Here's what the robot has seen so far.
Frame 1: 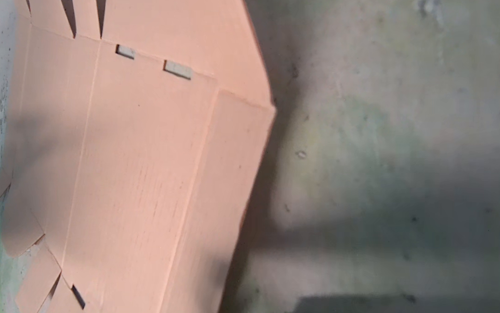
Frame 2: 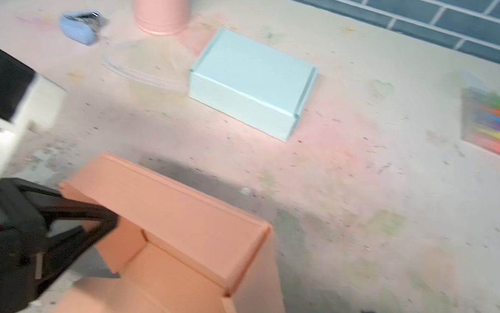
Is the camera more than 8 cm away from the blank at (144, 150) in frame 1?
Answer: Yes
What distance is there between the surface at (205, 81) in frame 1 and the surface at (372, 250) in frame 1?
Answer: Roughly 7.8 cm in a straight line.
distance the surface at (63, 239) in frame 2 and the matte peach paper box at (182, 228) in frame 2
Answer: My estimate is 12.0 cm.
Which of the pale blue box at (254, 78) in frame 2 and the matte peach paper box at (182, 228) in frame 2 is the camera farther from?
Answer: The farther one is the pale blue box.
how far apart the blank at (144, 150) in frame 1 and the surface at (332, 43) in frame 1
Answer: About 9.5 cm, straight-line.
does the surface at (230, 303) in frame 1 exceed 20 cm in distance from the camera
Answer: No
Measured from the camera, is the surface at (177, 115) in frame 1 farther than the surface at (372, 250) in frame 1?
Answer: Yes
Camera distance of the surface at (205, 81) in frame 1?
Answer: Looks like 12.1 cm.
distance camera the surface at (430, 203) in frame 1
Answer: Roughly 8.0 cm.
